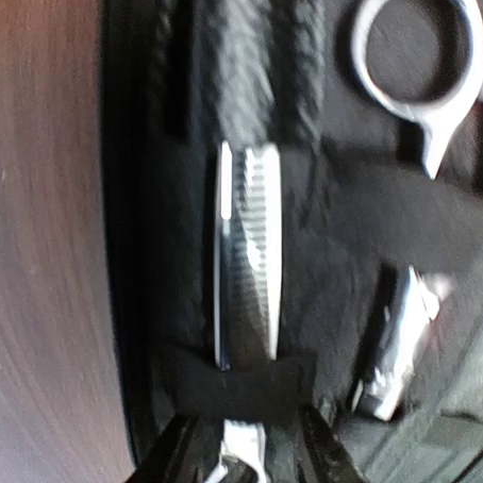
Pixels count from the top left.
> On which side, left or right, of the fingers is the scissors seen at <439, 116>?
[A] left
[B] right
[B] right
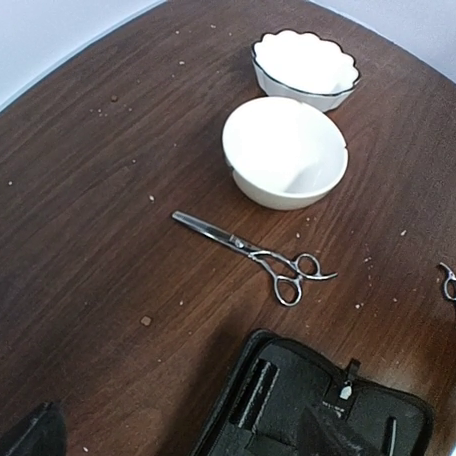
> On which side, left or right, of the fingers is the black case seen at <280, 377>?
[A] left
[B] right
[B] right
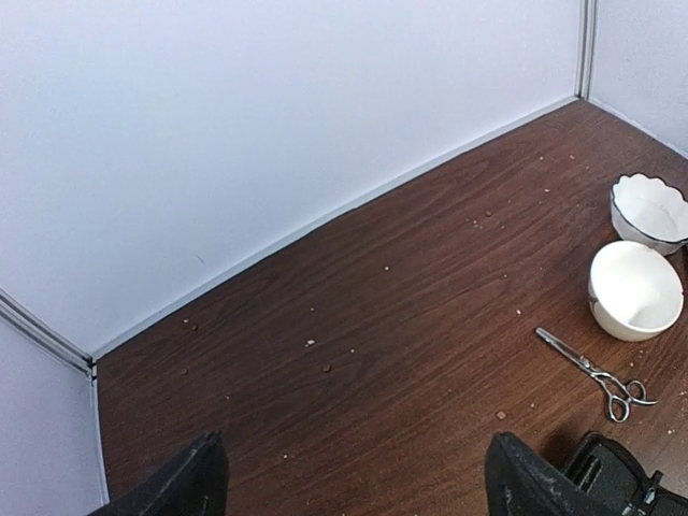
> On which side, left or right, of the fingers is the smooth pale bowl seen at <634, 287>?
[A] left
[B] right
[B] right
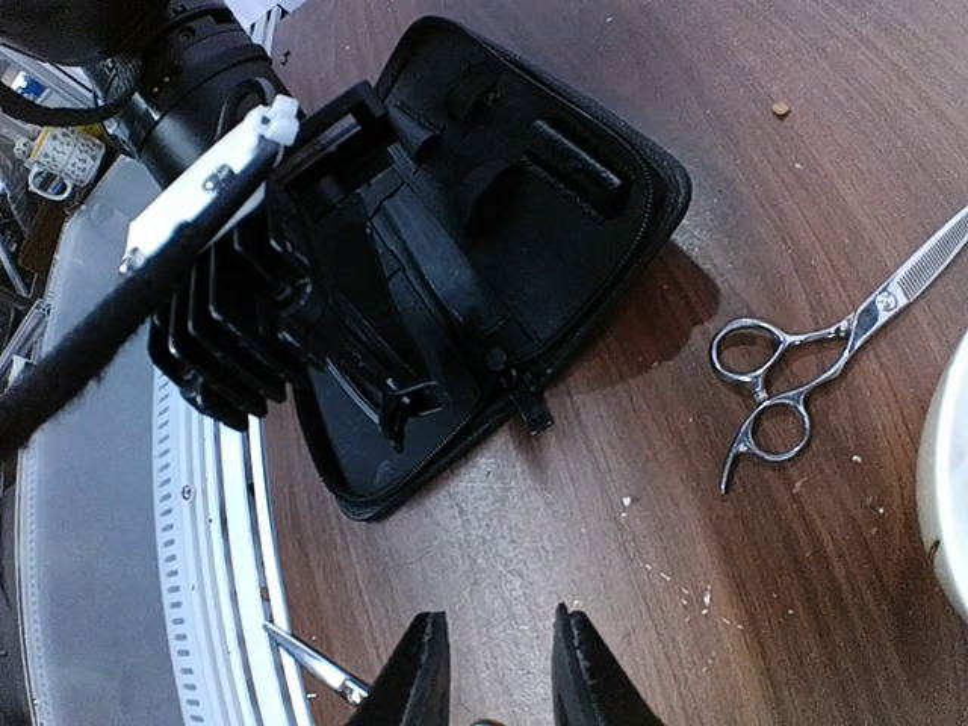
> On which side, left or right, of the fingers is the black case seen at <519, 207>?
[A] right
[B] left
[A] right
